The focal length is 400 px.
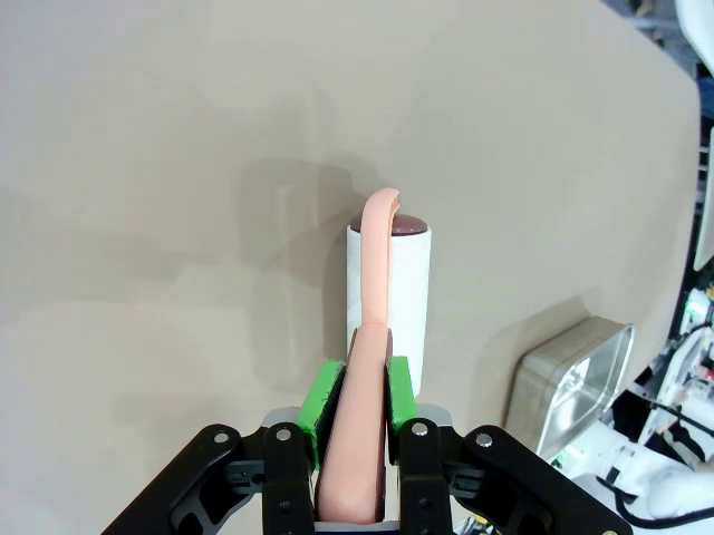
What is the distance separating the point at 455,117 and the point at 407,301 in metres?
0.13

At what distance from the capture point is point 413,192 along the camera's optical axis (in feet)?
0.79

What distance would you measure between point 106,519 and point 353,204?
255mm

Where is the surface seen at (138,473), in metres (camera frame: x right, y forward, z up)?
(-0.129, 0.196, -0.119)

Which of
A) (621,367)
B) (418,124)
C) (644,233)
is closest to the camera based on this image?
(418,124)

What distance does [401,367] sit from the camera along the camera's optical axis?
136 mm

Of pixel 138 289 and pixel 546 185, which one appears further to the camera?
pixel 546 185

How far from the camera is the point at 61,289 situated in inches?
6.03

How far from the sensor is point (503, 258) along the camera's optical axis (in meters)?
0.30

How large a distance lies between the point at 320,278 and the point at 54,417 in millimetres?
170

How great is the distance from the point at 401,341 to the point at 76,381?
17.0cm

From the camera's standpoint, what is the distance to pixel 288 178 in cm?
19.8

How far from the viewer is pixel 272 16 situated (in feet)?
0.55

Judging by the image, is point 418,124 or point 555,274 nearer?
point 418,124

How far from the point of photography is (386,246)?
0.17 m

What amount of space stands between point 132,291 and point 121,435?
0.280 ft

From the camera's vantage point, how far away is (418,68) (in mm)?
218

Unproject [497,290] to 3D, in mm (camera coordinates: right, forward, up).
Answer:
(113, 312, -14)

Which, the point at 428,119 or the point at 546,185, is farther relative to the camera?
the point at 546,185

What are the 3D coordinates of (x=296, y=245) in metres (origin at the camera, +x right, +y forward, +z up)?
(-0.031, 0.212, 0.015)

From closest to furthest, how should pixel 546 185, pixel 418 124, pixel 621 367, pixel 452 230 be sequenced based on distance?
pixel 418 124 < pixel 452 230 < pixel 546 185 < pixel 621 367

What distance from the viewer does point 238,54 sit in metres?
0.17

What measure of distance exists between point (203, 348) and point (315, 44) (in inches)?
6.61
